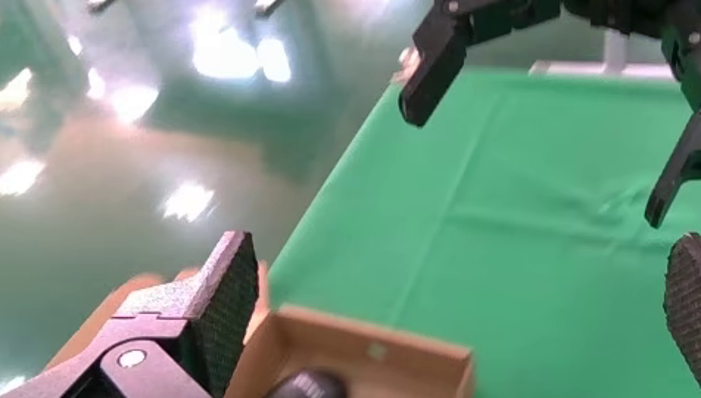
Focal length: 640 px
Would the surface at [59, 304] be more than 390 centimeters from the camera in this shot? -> No
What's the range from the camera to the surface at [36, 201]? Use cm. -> 212 centimeters
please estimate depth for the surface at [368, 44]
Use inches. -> 101 inches
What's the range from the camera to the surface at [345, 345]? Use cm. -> 56 centimeters
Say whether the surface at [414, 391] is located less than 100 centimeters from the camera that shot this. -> Yes
